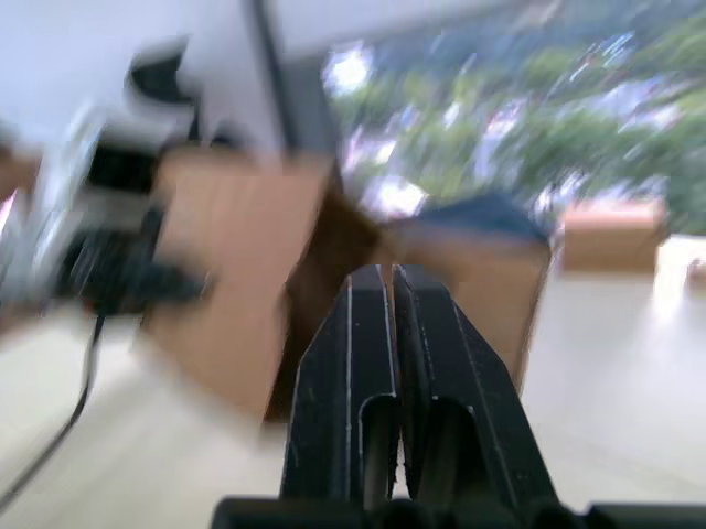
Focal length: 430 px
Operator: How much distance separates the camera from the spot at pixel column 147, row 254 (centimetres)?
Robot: about 21.2 centimetres
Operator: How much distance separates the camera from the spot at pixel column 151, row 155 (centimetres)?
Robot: about 23.7 centimetres
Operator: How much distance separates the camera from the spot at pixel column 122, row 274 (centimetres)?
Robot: about 20.7 centimetres
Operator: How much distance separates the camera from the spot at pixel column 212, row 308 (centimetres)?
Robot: about 18.5 centimetres
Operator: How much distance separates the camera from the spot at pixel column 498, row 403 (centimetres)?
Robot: about 6.3 centimetres
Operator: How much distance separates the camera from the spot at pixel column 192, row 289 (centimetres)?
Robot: about 18.9 centimetres
